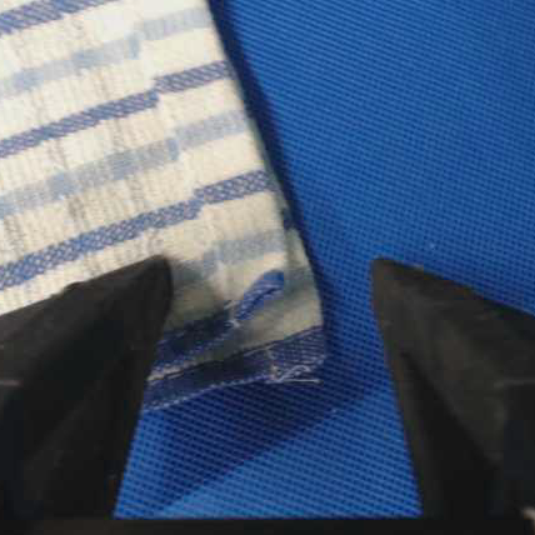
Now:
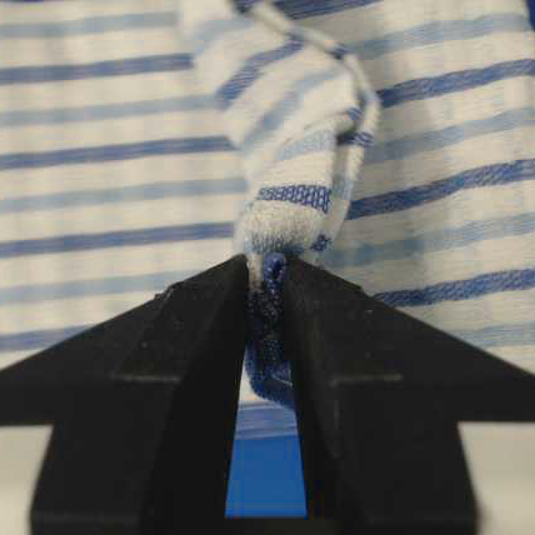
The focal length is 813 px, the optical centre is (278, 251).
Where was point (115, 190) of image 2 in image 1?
out of view
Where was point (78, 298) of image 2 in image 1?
out of view
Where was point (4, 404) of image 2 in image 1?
on the gripper
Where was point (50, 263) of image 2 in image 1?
out of view
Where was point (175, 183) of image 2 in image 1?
out of view
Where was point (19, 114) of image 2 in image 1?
out of view
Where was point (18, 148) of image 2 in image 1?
out of view
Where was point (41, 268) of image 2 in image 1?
out of view
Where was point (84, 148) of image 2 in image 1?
out of view
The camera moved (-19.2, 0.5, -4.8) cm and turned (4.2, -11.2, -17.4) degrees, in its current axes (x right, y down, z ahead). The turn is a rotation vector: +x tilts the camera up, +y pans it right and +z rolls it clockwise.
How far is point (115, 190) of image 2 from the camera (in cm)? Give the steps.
Match in image 1: out of view, so can't triangulate
Depth ≈ 23.7 cm
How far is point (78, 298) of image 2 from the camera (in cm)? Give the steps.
Match in image 1: out of view, so can't triangulate
Depth ≈ 22.8 cm
